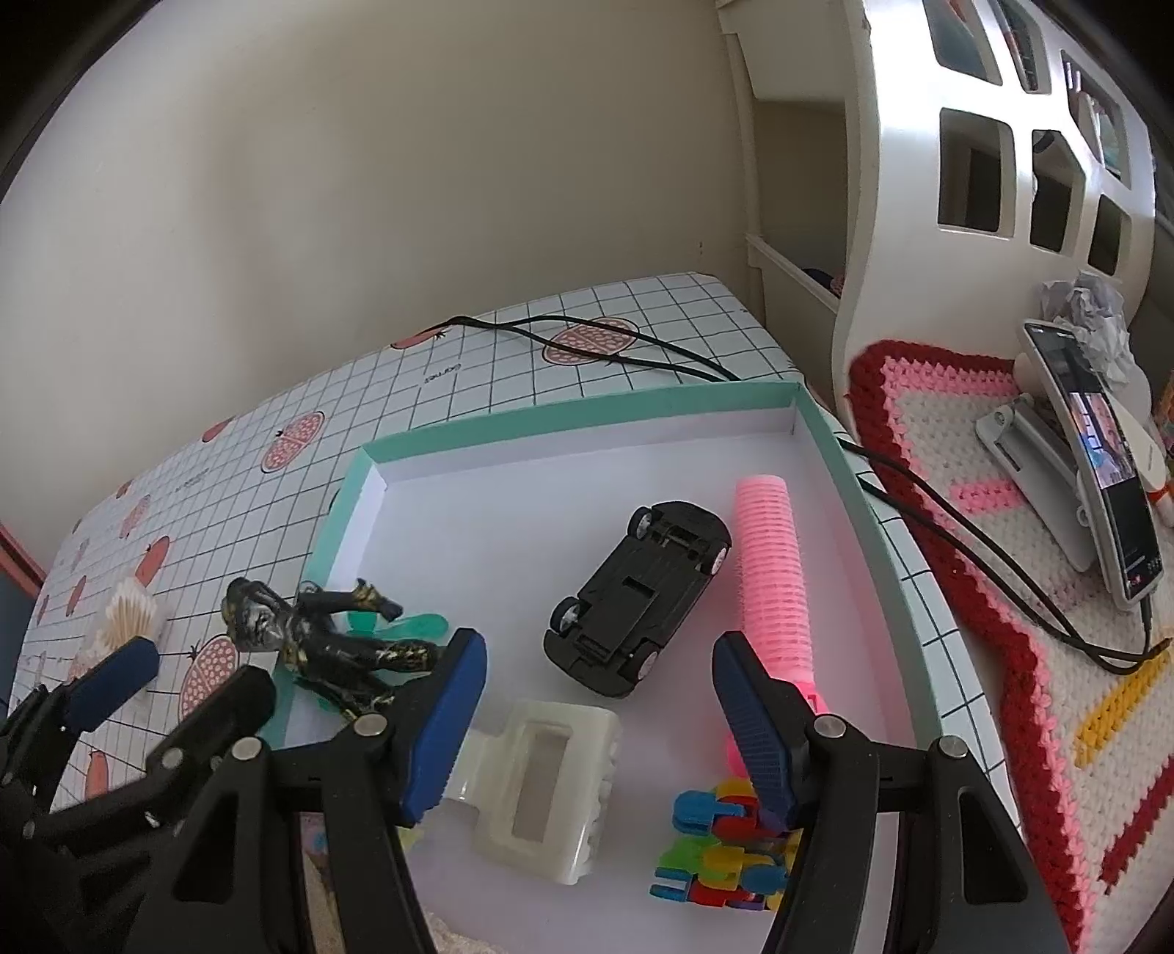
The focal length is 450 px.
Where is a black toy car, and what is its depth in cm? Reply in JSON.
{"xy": [605, 637], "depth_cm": 13.1}
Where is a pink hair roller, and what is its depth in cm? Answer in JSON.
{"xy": [776, 627], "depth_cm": 12.6}
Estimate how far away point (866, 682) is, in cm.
12.8
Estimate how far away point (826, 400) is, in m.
0.23
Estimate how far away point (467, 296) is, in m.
0.44
